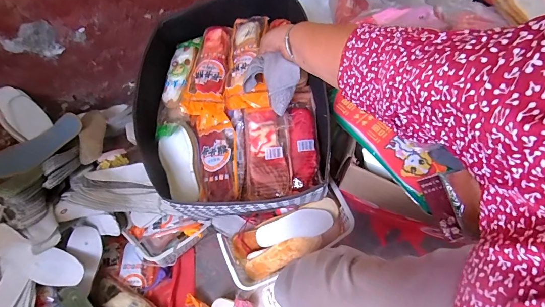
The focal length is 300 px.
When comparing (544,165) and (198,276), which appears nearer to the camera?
(544,165)

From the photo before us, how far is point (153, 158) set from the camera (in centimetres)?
55.9

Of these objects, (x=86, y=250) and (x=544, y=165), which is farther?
(x=86, y=250)

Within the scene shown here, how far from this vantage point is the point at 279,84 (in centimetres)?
56.1

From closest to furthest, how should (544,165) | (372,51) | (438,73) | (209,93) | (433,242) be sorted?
(544,165) → (438,73) → (372,51) → (209,93) → (433,242)

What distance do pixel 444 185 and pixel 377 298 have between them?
0.298m

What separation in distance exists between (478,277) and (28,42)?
0.943 m

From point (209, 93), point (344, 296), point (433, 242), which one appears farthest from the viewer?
point (433, 242)

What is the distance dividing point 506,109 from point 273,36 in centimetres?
41.7

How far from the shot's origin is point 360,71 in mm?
376

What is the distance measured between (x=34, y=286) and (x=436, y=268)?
2.396 feet

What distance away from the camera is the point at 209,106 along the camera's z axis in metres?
0.610

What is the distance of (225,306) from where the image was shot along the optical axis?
0.672 meters

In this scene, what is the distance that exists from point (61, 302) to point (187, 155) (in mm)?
429

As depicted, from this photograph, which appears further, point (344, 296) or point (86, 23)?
point (86, 23)

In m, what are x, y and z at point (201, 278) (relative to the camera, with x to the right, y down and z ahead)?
(-0.174, 0.308, 0.742)

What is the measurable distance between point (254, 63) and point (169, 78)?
0.206m

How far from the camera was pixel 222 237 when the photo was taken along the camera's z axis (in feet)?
2.211

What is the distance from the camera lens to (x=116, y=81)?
90.0 centimetres

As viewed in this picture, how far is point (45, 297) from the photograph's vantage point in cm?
62.4

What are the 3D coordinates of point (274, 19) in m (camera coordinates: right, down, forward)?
(0.003, -0.305, 0.693)

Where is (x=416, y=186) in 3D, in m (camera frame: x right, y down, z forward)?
(0.238, 0.055, 0.507)

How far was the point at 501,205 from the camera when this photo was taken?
0.254 m
